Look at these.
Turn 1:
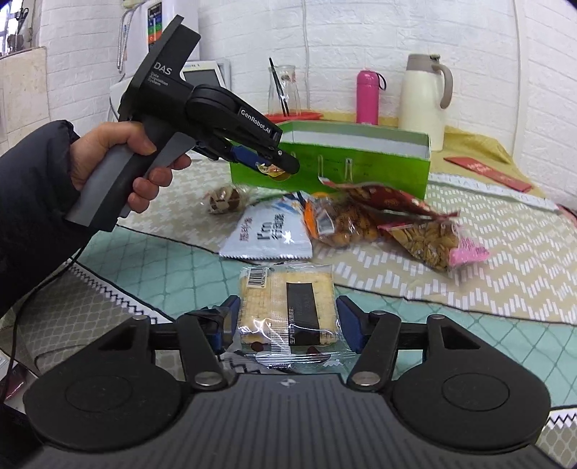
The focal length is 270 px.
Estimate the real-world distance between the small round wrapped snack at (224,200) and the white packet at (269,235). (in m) Around 0.101 m
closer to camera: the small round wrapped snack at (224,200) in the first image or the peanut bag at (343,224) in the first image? The peanut bag
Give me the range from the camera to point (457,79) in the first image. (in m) Around 0.559 m
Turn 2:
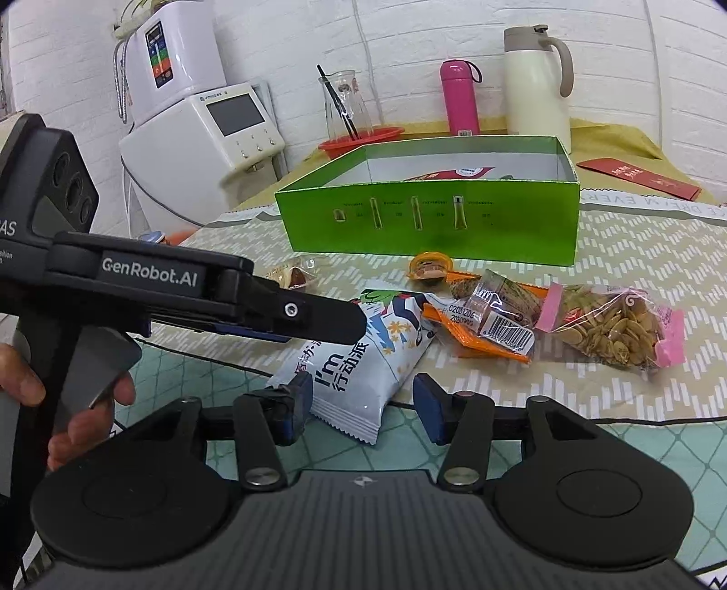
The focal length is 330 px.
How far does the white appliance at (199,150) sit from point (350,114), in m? Around 0.355 m
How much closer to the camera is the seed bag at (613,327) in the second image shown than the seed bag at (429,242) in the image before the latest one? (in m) 0.063 m
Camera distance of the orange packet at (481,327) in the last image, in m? Around 0.159 m
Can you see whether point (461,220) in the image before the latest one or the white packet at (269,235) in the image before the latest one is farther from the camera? Point (461,220) in the image before the latest one
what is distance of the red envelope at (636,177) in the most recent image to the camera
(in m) Around 0.369 m
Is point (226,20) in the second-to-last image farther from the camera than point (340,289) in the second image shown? Yes
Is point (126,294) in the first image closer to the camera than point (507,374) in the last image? No
